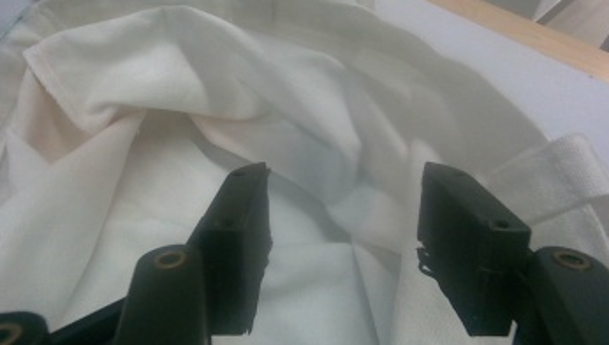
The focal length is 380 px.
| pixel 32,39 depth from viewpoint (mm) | 203 |
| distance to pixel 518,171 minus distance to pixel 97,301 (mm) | -44 |
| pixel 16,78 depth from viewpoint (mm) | 197 |
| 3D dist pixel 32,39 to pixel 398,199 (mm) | 208 |
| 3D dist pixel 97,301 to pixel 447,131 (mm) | 176 |
